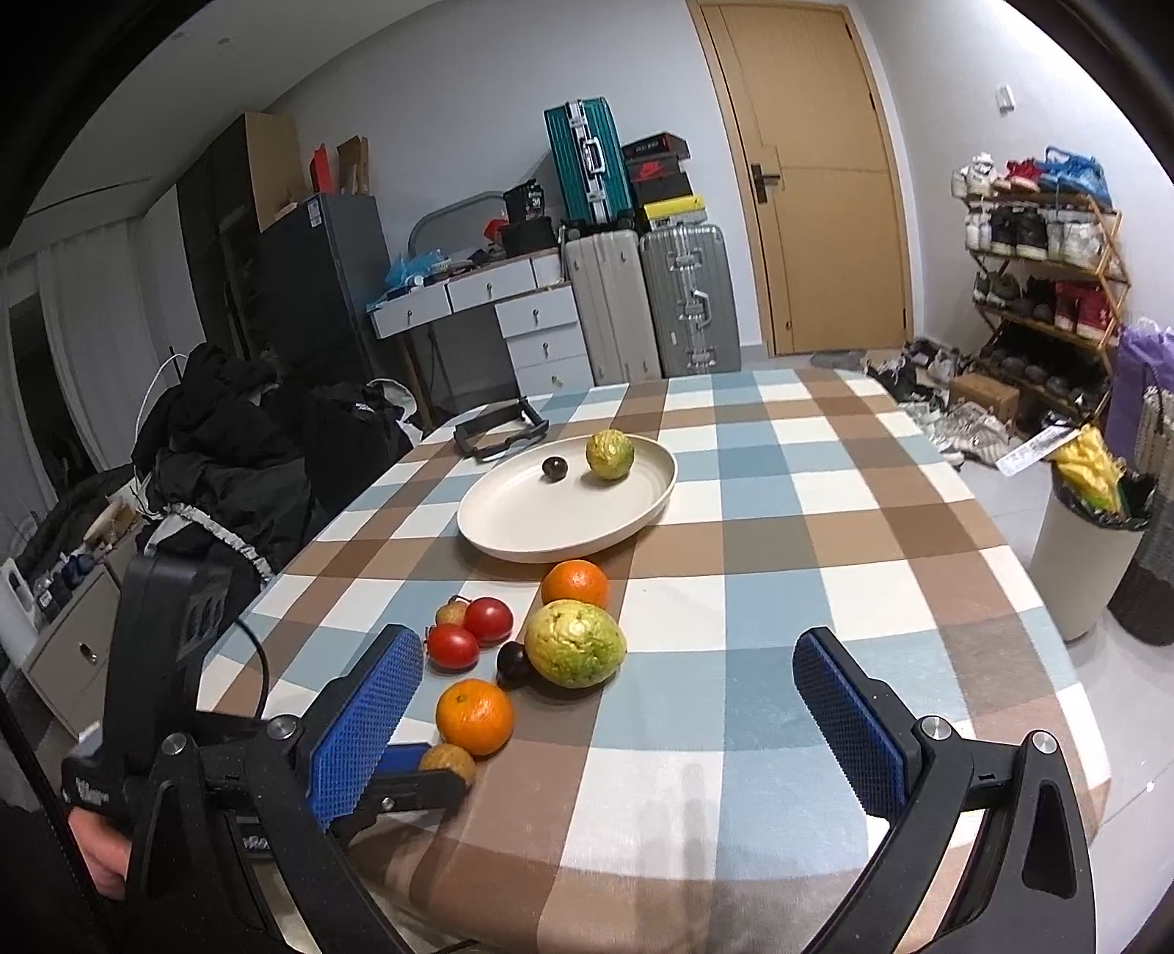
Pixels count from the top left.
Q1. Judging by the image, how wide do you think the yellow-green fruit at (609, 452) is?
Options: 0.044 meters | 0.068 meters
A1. 0.044 meters

